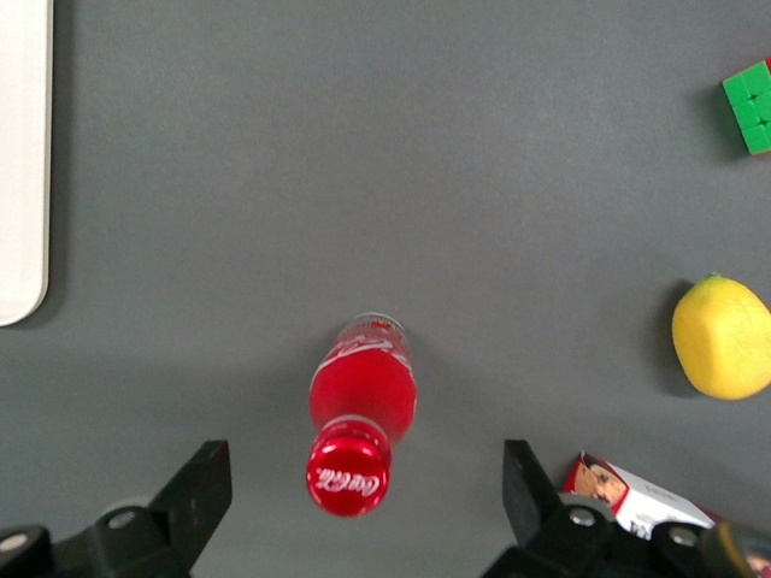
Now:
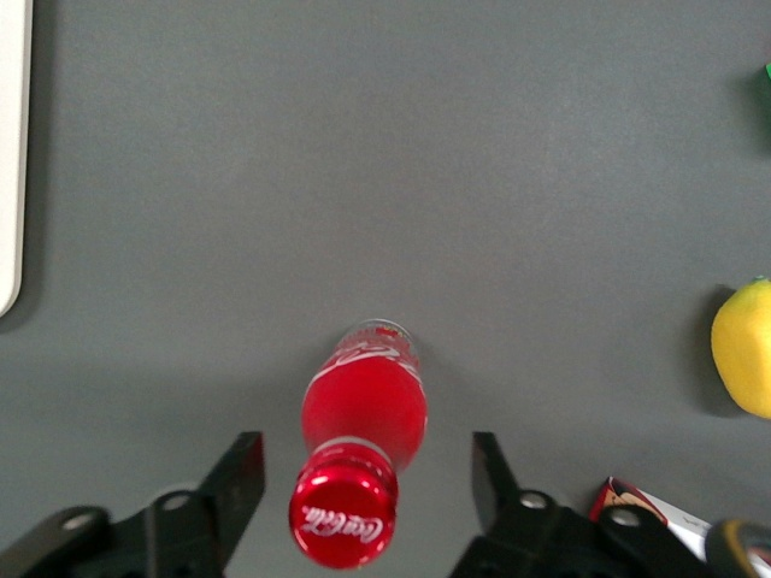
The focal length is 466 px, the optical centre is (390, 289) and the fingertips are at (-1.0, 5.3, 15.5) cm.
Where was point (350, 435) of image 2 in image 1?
[353, 414]
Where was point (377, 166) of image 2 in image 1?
[371, 174]
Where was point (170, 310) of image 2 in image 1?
[184, 306]
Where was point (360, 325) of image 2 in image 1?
[357, 319]
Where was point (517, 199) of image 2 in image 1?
[498, 203]
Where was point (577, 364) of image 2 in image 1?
[552, 351]
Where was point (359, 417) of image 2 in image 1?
[359, 400]
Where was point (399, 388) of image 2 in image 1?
[392, 375]
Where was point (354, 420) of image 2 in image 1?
[355, 403]
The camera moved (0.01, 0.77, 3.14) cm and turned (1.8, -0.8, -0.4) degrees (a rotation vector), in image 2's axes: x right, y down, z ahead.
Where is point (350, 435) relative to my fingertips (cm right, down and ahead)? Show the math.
In image 1: (353, 414)
Lens distortion: small
Corrected for the turn = (353, 414) rotated by (-1.8, 0.8, 0.4) degrees = (358, 429)
Disparity in x = 358 - 350 = 8 px, too small to triangulate
Estimated depth ≈ 14.6 cm
Right of the camera = (x - centre x) * depth / focal length = (350 - 390) * 14.6 / 466 = -1.3 cm
Down from the camera = (y - centre y) * depth / focal length = (435 - 289) * 14.6 / 466 = 4.6 cm
Offset = (right, down, depth) - fingertips = (-1.3, 4.6, 14.6) - (-1.0, 5.3, 15.5) = (-0.3, -0.7, -0.9) cm
Would the fingertips close on that exact spot? yes
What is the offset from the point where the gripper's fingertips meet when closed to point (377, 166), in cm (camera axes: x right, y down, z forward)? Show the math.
In image 1: (371, 174)
Lens distortion: small
Corrected for the turn = (371, 174) rotated by (-1.8, 0.8, 0.4) degrees = (378, 189)
Disparity in y = 189 - 166 = 23 px
Pixels from centre = 189 - 289 = -100 px
Depth = (focal length * move down - pixels from centre * move ahead) / disparity = (466 * 0.77 - (-100) * 3.14) / 23 = (358.82 - (-314)) / 23 = 672.82 / 23 = 29.3 cm
Right of the camera = (x - centre x) * depth / focal length = (377 - 390) * 29.3 / 466 = -0.8 cm
Down from the camera = (y - centre y) * depth / focal length = (166 - 289) * 29.3 / 466 = -7.7 cm
Offset = (right, down, depth) - fingertips = (-0.8, -7.7, 29.3) - (-1.0, 5.3, 15.5) = (0.2, -13.0, 13.8) cm
Would the fingertips close on that exact spot? no
